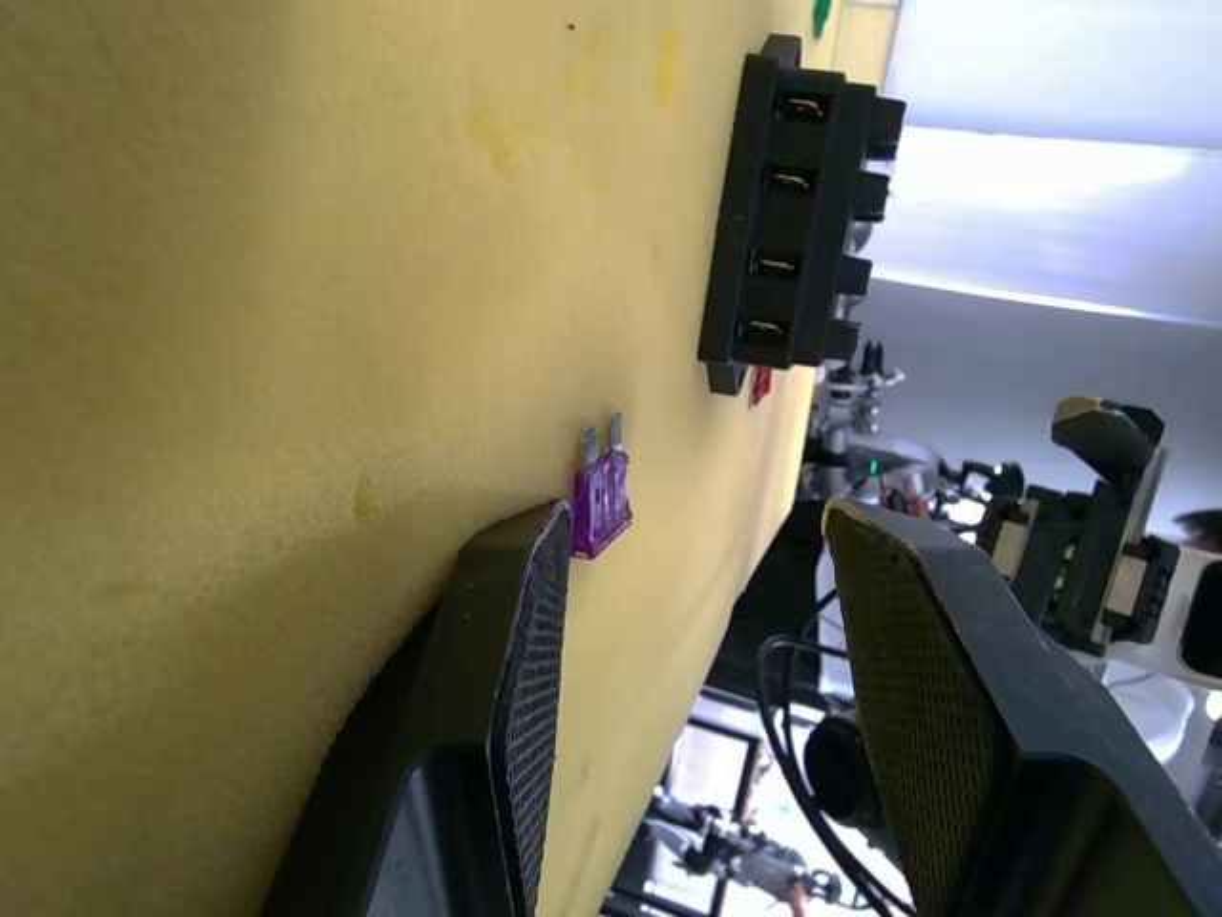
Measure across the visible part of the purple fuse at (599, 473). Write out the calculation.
Real span: about 2.0 cm
Edges: (598, 429), (603, 551)
Span in pixels = sqrt((603 - 598)^2 + (551 - 429)^2) = 122 px
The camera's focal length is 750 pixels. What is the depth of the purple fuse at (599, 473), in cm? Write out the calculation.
Depth = focal length * real span / span in pixels = 750 * 2.0 / 122 = 12.3 cm
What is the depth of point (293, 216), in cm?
5.6
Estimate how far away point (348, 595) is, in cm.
6.8
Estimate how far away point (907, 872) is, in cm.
7.1
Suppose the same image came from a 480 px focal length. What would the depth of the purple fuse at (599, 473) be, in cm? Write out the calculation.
Depth = focal length * real span / span in pixels = 480 * 2.0 / 122 = 7.9 cm
